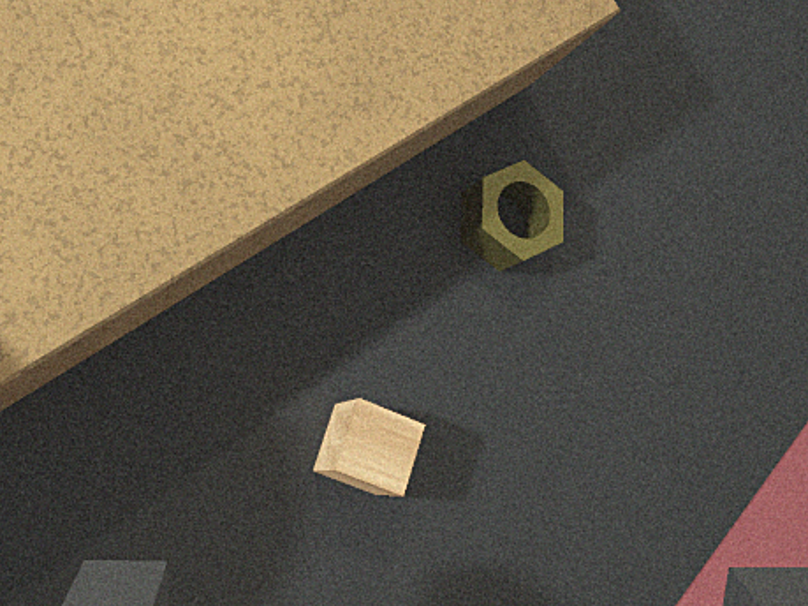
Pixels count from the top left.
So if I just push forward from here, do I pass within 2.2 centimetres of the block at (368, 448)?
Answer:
yes
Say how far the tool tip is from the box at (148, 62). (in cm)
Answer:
My estimate: 12.2 centimetres.
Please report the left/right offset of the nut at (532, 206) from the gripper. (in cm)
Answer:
That's 4.1 centimetres right.
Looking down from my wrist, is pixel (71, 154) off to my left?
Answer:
yes
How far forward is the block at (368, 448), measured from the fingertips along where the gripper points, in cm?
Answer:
6.8 centimetres more.
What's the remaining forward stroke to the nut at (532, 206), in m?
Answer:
0.125 metres more.
